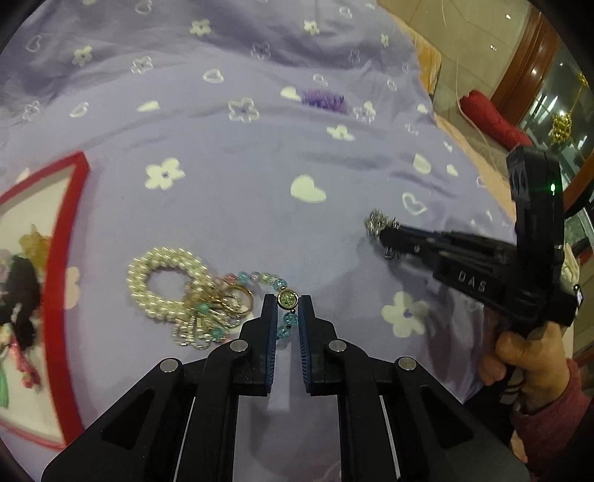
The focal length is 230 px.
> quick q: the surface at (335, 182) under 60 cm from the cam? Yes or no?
Yes.
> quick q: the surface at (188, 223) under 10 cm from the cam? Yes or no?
No.
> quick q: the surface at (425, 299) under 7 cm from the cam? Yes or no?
No.
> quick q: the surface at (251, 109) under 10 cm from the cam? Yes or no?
No.
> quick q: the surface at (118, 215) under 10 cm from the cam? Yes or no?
No.
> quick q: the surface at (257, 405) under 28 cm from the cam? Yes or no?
Yes.
